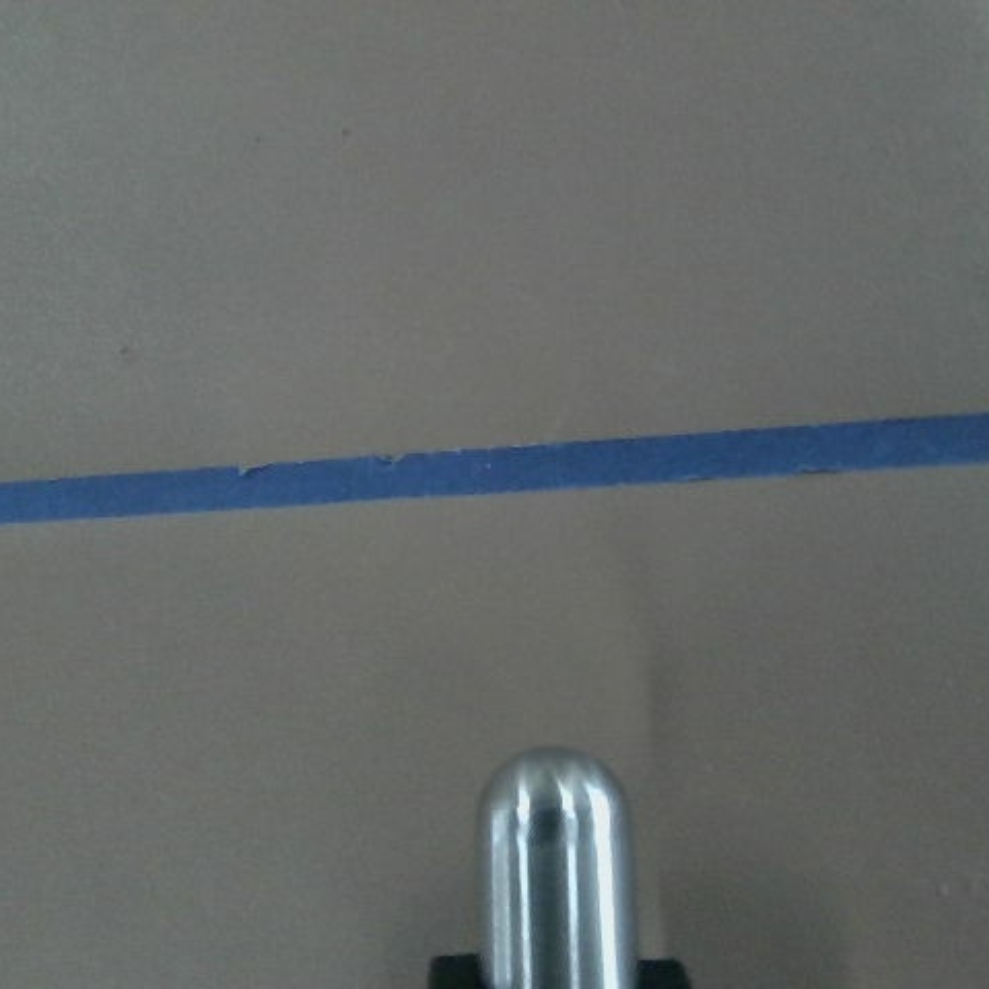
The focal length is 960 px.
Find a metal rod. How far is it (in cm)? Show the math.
Position in the image: (559, 860)
Edges: (483, 868), (631, 868)
Span in pixels = 631 − 483 = 148 px
Physical span ≈ 2.4 cm
Distance from the camera = focal length × physical span ÷ span in pixels = 960 × 2.4 ÷ 148 = 15.6 cm
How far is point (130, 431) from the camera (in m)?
0.22
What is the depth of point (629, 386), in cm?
19.9
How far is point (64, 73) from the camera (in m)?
0.23
